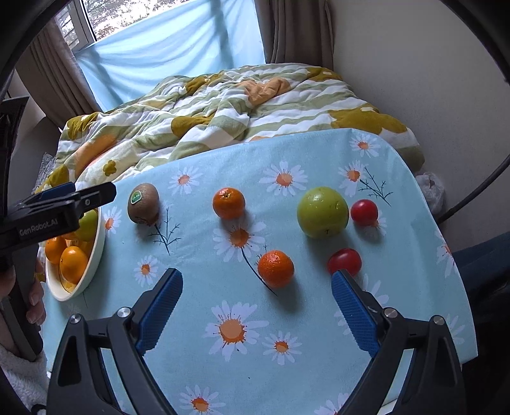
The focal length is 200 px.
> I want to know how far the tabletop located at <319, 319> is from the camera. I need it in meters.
0.166 meters
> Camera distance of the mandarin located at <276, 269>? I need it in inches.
6.5 inches
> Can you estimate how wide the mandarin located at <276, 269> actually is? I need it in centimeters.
3.3 centimeters
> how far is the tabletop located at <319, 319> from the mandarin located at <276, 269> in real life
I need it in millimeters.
71 millimeters
